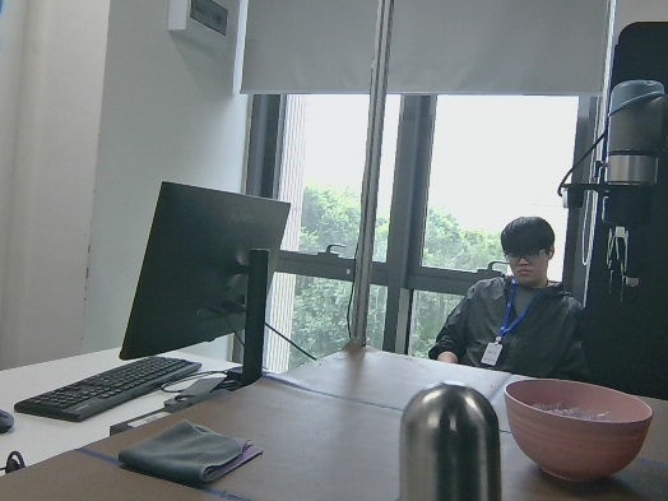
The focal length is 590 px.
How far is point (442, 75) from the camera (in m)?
2.718
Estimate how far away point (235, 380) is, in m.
1.344
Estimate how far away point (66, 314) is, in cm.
222.1
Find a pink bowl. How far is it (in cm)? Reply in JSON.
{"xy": [590, 432], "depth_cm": 71.6}
